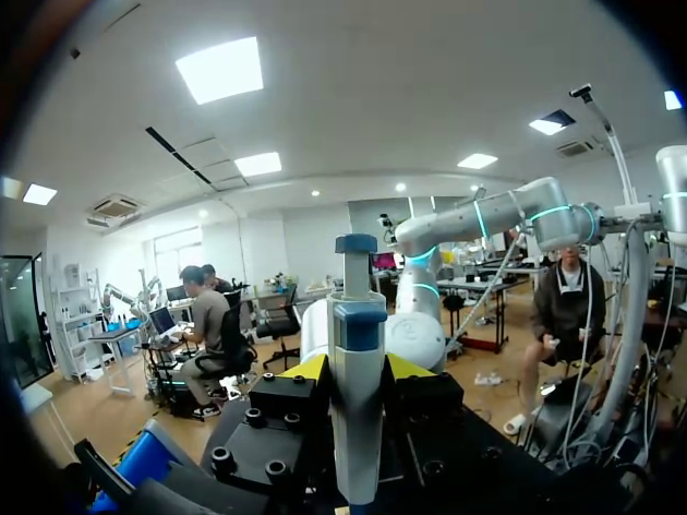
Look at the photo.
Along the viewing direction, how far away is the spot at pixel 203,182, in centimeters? Approximately 290.0 centimeters.
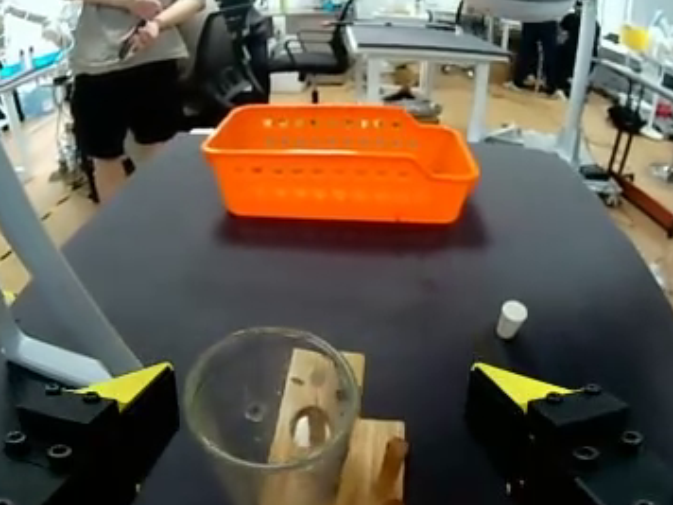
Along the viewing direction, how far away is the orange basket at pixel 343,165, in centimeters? Approximately 38.5 centimeters.
